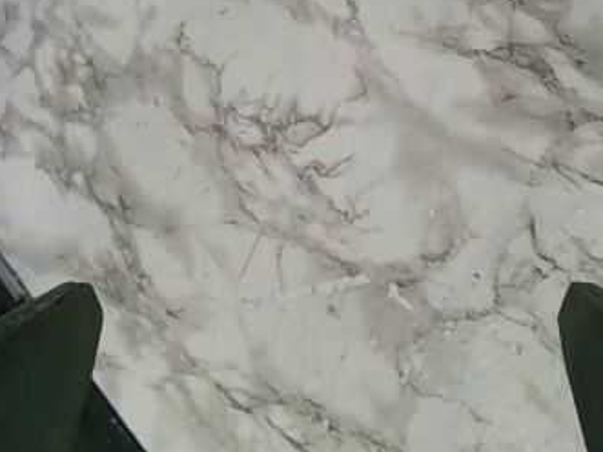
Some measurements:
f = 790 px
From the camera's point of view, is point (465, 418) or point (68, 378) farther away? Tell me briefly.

The more distant is point (465, 418).

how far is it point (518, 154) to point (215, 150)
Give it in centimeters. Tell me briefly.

Around 19.5 centimetres, point to point.

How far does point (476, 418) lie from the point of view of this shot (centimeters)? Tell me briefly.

The depth is 35.8 centimetres.

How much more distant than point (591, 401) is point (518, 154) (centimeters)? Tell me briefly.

That's about 23.5 centimetres.

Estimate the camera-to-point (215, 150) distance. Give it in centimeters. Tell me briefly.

Estimated at 48.3 centimetres.

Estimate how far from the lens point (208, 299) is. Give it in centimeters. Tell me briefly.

Looks like 47.0 centimetres.

